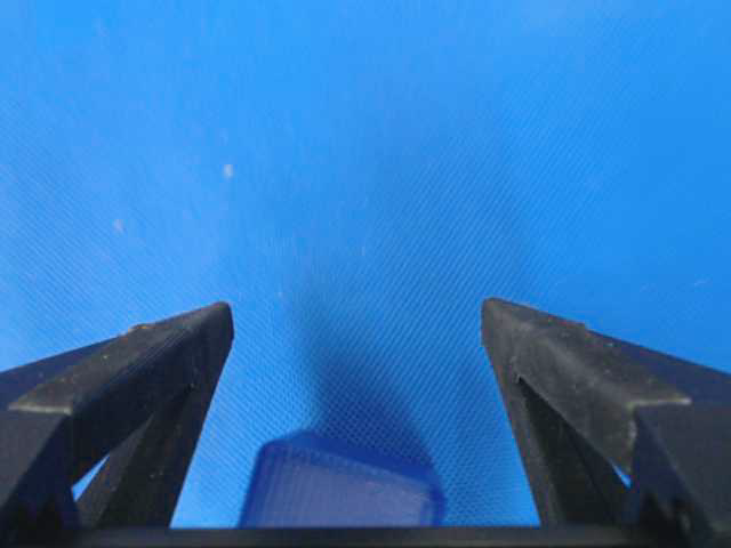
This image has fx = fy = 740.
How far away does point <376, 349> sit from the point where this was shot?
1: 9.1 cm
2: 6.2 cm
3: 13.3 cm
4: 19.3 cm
4
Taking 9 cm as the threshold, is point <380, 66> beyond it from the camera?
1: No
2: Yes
2
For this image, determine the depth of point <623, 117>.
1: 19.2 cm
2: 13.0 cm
1
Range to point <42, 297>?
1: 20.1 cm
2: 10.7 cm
1
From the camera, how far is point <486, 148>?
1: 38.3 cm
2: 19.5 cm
2
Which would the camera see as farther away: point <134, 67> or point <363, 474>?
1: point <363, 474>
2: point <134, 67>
2
